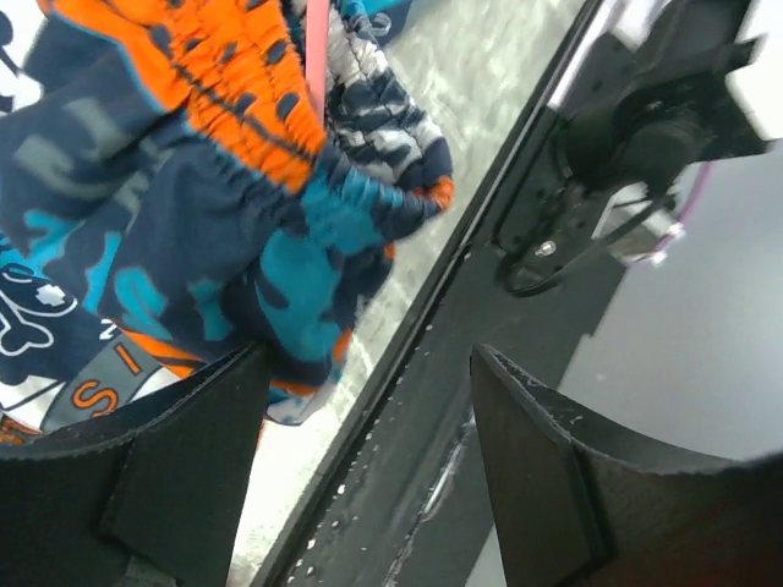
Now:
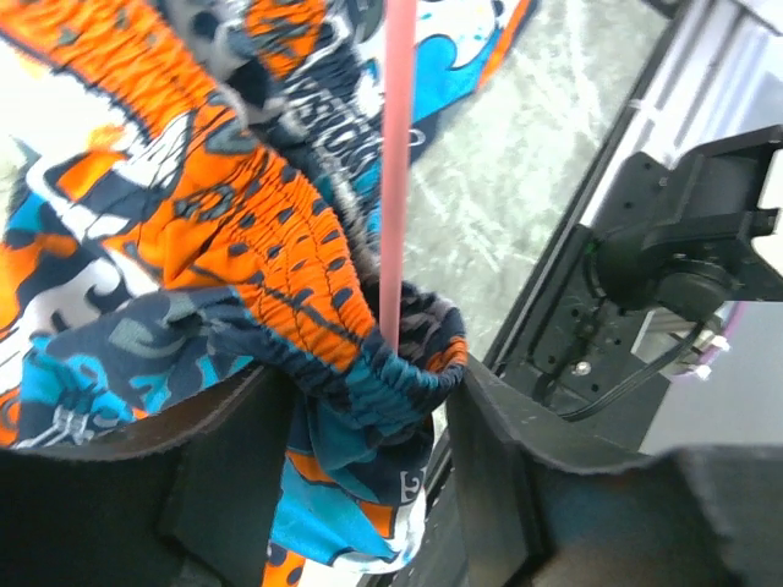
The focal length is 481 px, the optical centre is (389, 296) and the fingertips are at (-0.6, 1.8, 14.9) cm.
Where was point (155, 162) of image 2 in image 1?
out of view
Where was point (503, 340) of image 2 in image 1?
[469, 221]
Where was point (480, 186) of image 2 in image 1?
[447, 56]
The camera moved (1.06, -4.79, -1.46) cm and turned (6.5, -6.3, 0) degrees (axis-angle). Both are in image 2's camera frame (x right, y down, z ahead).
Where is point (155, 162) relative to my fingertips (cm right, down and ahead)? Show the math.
Match in image 1: out of view, so can't triangulate
Estimated depth ≈ 13.3 cm
Right of the camera = (x - centre x) * depth / focal length = (155 - 389) * 13.3 / 481 = -6.5 cm
Down from the camera = (y - centre y) * depth / focal length = (162 - 296) * 13.3 / 481 = -3.7 cm
From the fingertips = (right, down, depth) - fingertips = (-6.5, -3.7, 13.3) - (-0.6, 1.8, 14.9) = (-5.9, -5.5, -1.6) cm
Would closing now pinch that exact spot? no
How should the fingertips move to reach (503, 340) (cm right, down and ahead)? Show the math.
Match in image 1: (469, 221)
Lens distortion: small
Without the rotation = (469, 221) rotated by (-6.5, 6.3, 0) degrees = (523, 275)
Parallax in y = 275 - 340 = -65 px
Pixels from centre = 275 - 296 = -21 px
Depth = (focal length * move down - pixels from centre * move ahead) / parallax = (481 * (-4.79) - (-21) * (-1.46)) / (-65) = (-2303.99 - 30.66) / (-65) = -2334.65 / (-65) = 35.9 cm
Right of the camera = (x - centre x) * depth / focal length = (503 - 389) * 35.9 / 481 = 8.5 cm
Down from the camera = (y - centre y) * depth / focal length = (340 - 296) * 35.9 / 481 = 3.3 cm
From the fingertips = (right, down, depth) - fingertips = (8.5, 3.3, 35.9) - (-0.6, 1.8, 14.9) = (9.1, 1.5, 21.0) cm
Would closing now pinch that exact spot? no
